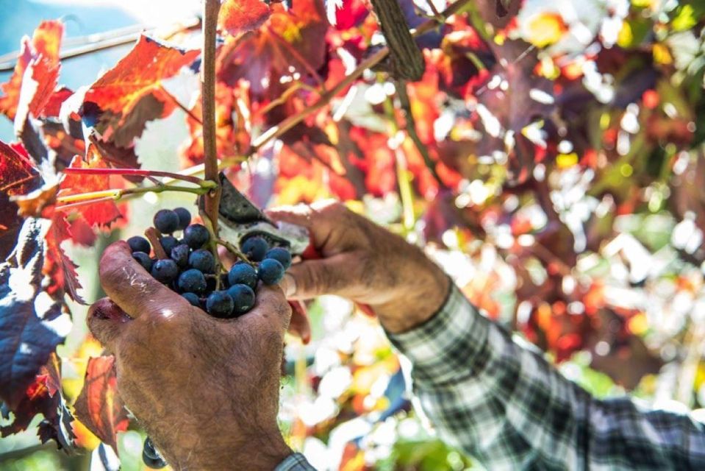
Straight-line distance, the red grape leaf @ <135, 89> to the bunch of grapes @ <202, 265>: 146 mm.
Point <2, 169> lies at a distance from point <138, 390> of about 136 mm.
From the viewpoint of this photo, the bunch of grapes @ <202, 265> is 634 mm away.
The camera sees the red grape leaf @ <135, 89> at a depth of 719 mm.
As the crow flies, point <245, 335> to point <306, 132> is 274 mm.
